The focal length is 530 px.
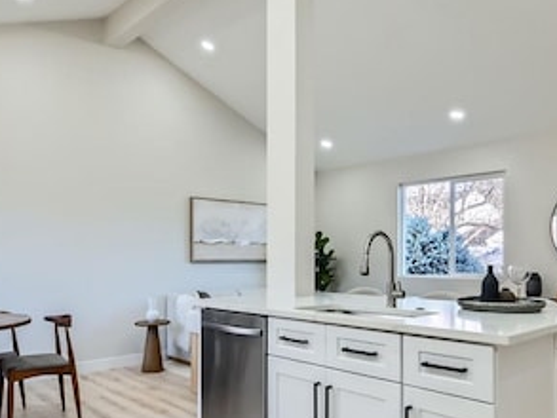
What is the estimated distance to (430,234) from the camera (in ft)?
21.0

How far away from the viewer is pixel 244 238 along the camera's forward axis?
6.76 m

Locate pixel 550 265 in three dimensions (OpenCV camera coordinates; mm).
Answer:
(2686, 581, 5242)

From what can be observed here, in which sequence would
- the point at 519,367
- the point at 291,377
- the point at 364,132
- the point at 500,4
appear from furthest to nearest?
the point at 364,132
the point at 500,4
the point at 291,377
the point at 519,367

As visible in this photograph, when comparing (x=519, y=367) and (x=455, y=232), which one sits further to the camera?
(x=455, y=232)

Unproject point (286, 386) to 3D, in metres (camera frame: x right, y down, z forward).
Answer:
(0.04, 0.85, 2.46)

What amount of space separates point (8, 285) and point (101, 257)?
94 centimetres

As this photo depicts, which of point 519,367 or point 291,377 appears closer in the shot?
point 519,367

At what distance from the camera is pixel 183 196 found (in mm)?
6252

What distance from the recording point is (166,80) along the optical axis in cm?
624

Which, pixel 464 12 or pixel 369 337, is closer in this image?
pixel 369 337

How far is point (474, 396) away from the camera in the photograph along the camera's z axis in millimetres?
1723

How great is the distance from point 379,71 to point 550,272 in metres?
2.59

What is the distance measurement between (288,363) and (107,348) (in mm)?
3574

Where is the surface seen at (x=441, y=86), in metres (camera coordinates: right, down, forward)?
(1.54, -1.12, 5.17)

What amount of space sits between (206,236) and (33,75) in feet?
8.09

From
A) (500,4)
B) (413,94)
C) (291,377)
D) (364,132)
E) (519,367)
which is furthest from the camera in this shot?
(364,132)

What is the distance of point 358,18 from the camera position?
15.3 feet

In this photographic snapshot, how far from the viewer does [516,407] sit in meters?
1.78

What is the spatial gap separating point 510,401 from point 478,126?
4.37m

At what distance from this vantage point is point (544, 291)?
17.2 feet

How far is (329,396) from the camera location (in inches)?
87.7

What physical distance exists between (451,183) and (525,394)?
15.3 ft
